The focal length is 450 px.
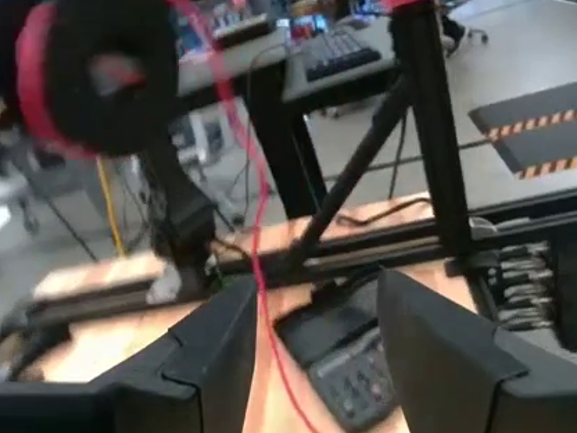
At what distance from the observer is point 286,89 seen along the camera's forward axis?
970 millimetres

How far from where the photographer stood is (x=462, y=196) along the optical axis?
0.532 meters

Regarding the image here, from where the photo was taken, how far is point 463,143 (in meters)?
2.523

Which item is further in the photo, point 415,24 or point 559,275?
point 559,275

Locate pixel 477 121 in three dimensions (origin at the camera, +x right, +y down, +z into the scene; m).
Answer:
(1.146, -0.575, 2.722)

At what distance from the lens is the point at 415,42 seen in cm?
45.4

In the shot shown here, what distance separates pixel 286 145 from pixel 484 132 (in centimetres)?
193.2

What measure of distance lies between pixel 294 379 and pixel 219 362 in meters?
0.452

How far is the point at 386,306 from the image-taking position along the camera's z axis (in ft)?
0.328

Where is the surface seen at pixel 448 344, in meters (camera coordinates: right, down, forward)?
(0.026, 0.020, 0.072)

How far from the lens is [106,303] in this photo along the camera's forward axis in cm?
72.2

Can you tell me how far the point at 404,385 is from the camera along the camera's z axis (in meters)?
0.091

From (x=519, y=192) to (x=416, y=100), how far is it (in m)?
1.689

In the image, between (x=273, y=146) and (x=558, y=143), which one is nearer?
(x=273, y=146)

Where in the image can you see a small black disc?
(99, 64)

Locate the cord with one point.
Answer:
(258,265)

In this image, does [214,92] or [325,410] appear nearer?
[325,410]

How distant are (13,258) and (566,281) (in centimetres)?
365.0

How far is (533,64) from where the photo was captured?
3294 mm
